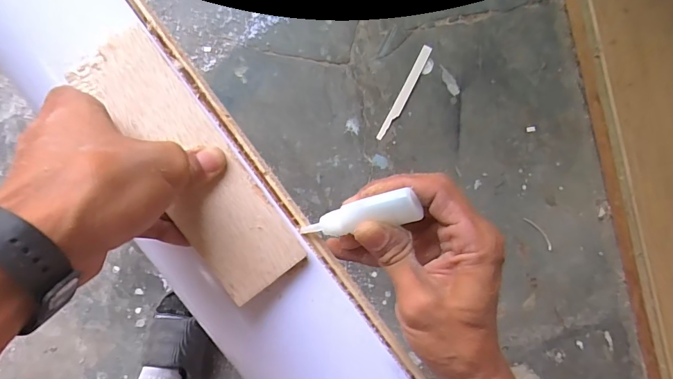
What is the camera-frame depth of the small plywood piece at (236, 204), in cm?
25.4
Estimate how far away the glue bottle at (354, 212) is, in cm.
25.2
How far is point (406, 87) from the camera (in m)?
0.913
